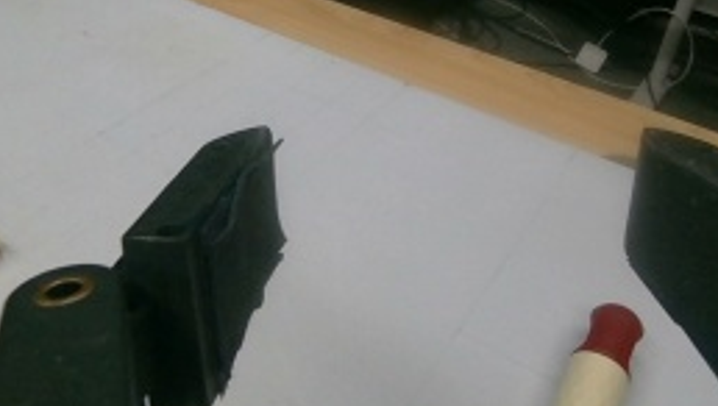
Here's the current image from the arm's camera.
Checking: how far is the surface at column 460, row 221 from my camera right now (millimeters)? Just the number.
311
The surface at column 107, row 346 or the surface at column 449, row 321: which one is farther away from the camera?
surface at column 449, row 321
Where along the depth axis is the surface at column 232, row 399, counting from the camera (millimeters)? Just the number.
245
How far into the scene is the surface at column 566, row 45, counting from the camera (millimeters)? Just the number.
1671
